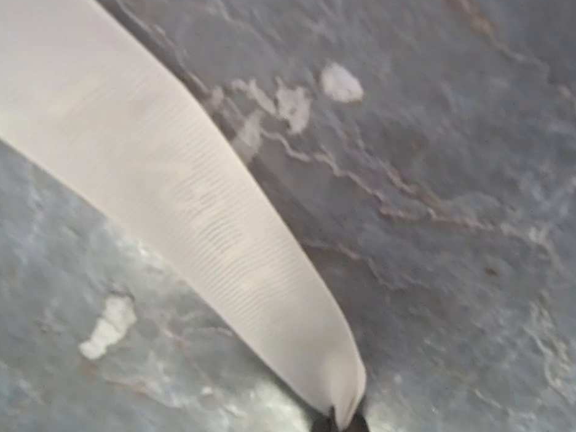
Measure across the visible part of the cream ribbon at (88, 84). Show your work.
Real size ≈ 3.1 cm
Edges: (21, 153), (134, 38)
Size in pixels = √((134 - 21)² + (153 - 38)²) = 161 px
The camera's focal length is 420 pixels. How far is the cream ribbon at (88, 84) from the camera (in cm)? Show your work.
Distance = focal length · real size / size in pixels = 420 · 3.1 / 161 = 8.1 cm
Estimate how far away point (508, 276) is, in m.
0.087
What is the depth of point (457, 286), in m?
0.087
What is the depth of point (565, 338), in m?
0.091
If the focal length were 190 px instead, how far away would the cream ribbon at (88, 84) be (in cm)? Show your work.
Distance = focal length · real size / size in pixels = 190 · 3.1 / 161 = 3.7 cm
